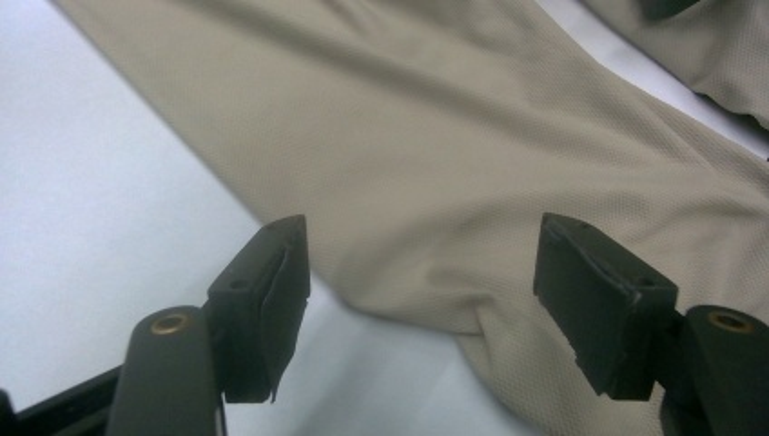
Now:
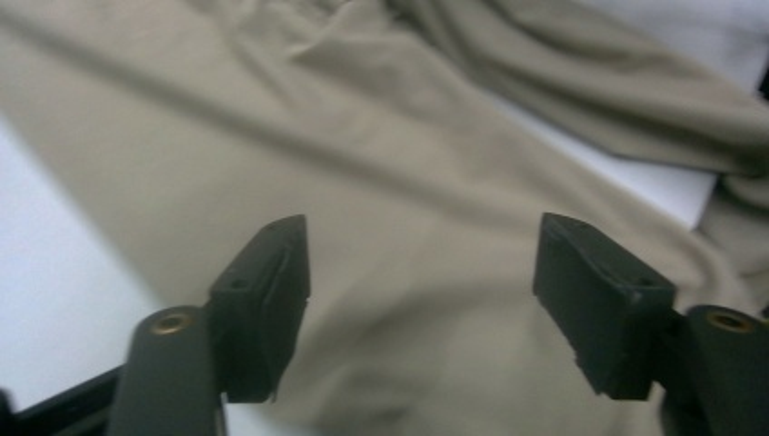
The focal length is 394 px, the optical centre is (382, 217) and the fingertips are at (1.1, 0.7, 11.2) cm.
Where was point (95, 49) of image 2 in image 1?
out of view
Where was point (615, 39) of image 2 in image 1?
out of view
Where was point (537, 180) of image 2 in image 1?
[605, 107]
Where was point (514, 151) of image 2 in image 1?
[582, 79]
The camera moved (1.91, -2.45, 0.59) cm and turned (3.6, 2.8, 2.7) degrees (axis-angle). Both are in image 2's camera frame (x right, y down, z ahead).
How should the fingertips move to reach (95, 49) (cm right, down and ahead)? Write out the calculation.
Match in image 1: out of view, so can't triangulate
Depth ≈ 20.4 cm
Right of the camera ≈ -15.1 cm
Down from the camera ≈ -8.8 cm
From the fingertips = (right, down, depth) - fingertips = (-15.1, -8.8, 20.4) - (1.1, 0.7, 11.2) = (-16.2, -9.5, 9.2) cm
Would the fingertips close on that exact spot? no
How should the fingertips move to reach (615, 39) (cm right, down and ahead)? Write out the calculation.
Match in image 1: out of view, so can't triangulate
Depth ≈ 21.1 cm
Right of the camera ≈ 12.6 cm
Down from the camera ≈ -9.7 cm
From the fingertips = (right, down, depth) - fingertips = (12.6, -9.7, 21.1) - (1.1, 0.7, 11.2) = (11.5, -10.4, 9.9) cm
Would the fingertips close on that exact spot? no
